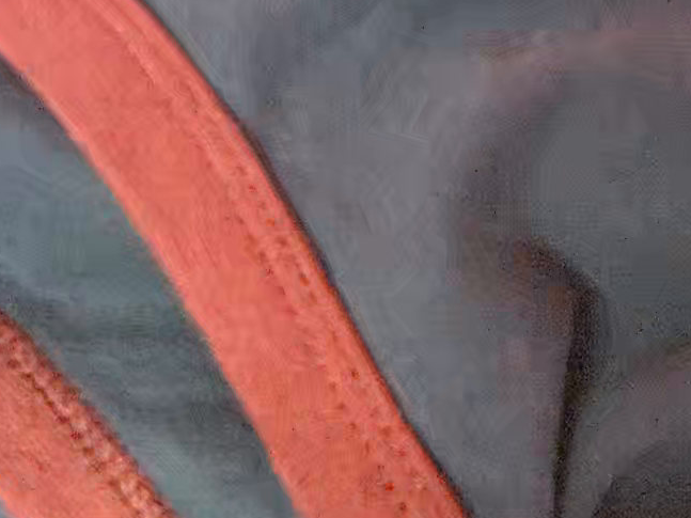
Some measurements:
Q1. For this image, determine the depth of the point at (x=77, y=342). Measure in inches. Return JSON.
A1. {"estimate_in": 4.4}

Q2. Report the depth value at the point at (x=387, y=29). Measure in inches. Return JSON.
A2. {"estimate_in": 4.4}

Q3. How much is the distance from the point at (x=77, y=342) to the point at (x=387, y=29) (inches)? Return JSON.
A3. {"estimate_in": 2.4}

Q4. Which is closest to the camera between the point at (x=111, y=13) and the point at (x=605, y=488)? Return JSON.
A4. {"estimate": "point at (x=605, y=488)"}

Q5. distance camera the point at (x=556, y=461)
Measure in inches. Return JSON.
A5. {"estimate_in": 4.0}

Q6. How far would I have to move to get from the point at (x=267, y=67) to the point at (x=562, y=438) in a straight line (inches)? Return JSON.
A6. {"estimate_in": 2.6}

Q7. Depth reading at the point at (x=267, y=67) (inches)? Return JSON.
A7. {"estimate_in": 4.4}

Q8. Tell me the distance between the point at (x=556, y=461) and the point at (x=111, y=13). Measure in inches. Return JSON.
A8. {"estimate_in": 3.5}

